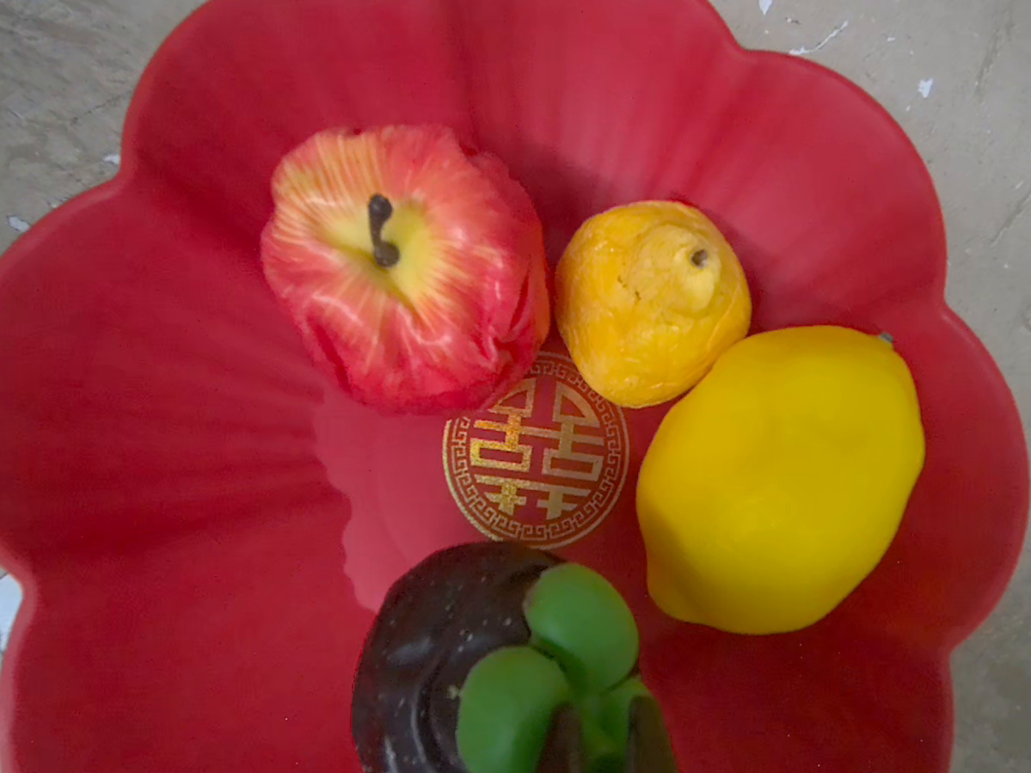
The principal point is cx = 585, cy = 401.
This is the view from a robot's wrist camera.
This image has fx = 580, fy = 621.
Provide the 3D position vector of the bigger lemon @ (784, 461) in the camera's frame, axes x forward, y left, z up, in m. 0.134, -0.044, -0.011
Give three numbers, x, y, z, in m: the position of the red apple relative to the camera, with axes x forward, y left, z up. 0.125, 0.041, 0.034
